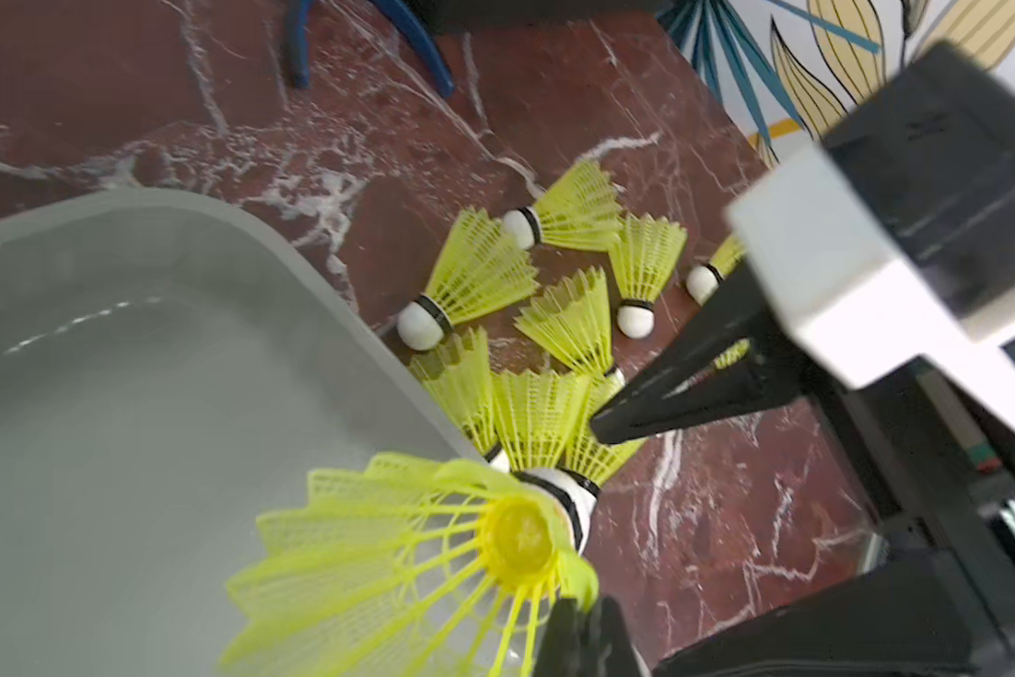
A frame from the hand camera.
how wide would u say the neon yellow shuttlecock at 575,217 is
[cm] Just the number. 6.2
Could you estimate how far the neon yellow shuttlecock at 575,217 is from the camera? [cm] Just the number. 42.5
